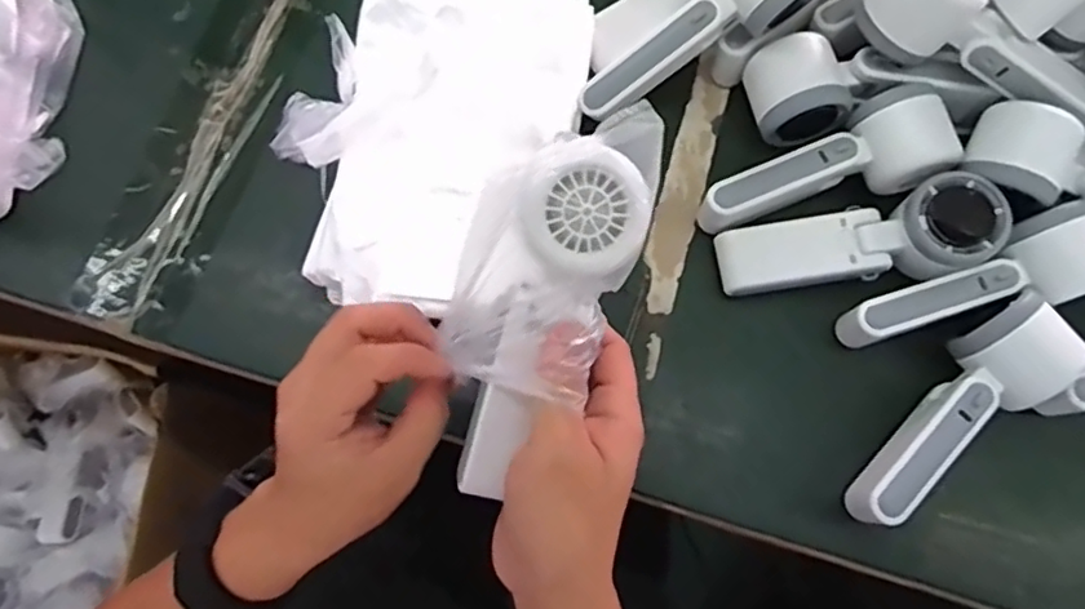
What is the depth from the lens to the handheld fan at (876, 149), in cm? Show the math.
Edge pixels: (708, 233), (949, 114)
Physical size across the line of sight: about 17.3 cm
Size in the image = sqrt((949 - 708)^2 + (233 - 114)^2) = 269 px
Focal length: about 730 px
Distance = focal length * physical size / size in the image = 730 * 17.3 / 269 = 46.9 cm
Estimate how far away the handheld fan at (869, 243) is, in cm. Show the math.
Edge pixels: (720, 282), (1009, 203)
Physical size across the line of sight: about 18.7 cm
Size in the image = sqrt((1009 - 720)^2 + (282 - 203)^2) = 300 px
Distance = focal length * physical size / size in the image = 730 * 18.7 / 300 = 45.5 cm
